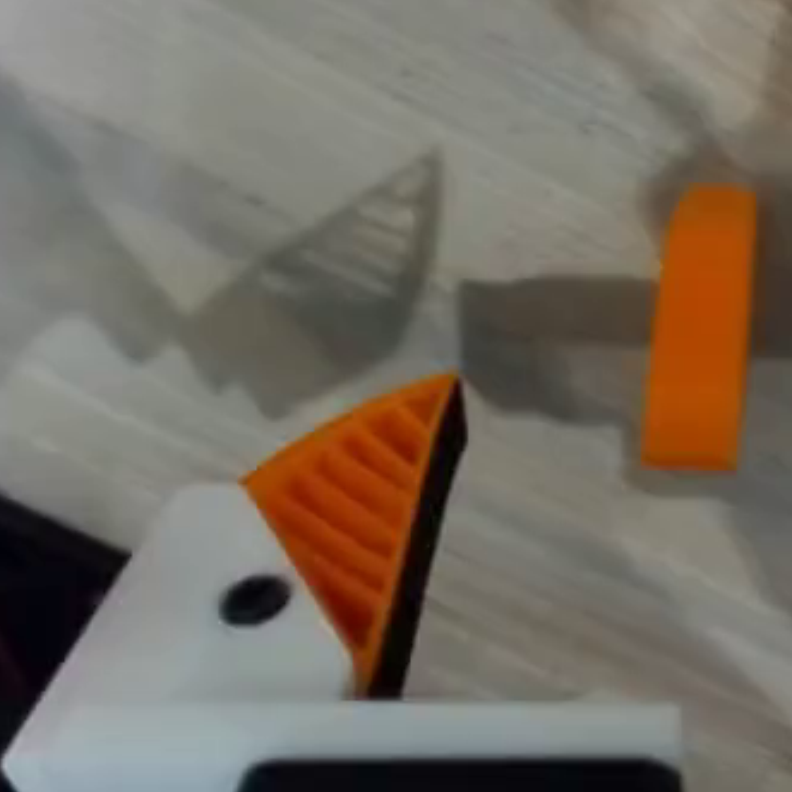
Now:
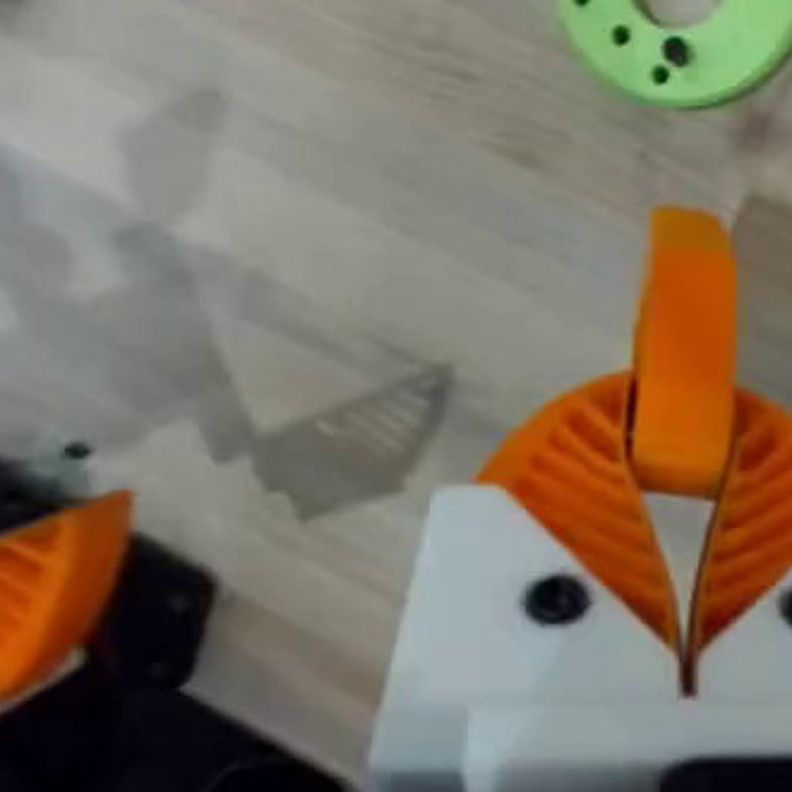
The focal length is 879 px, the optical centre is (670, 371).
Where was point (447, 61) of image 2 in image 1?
out of view
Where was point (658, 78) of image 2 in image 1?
out of view
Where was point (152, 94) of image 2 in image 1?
out of view
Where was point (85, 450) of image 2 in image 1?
out of view
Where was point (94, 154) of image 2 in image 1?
out of view
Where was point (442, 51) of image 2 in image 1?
out of view
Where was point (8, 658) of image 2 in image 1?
out of view
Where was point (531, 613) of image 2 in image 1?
on the gripper
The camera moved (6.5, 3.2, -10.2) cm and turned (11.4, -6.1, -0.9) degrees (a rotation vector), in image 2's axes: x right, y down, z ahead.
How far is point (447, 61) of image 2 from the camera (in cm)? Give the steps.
Same point in image 1: out of view, so can't triangulate
Estimated depth: about 34.1 cm
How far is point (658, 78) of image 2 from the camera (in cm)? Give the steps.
Same point in image 1: out of view, so can't triangulate
Estimated depth: about 31.1 cm
